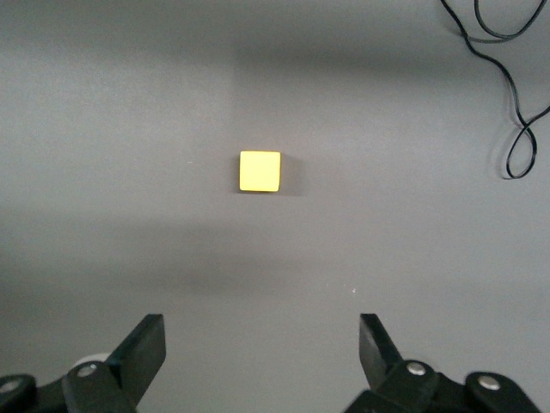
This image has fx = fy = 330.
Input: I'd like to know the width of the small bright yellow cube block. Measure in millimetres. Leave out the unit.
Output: 51
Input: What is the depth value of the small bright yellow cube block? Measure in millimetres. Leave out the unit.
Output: 432
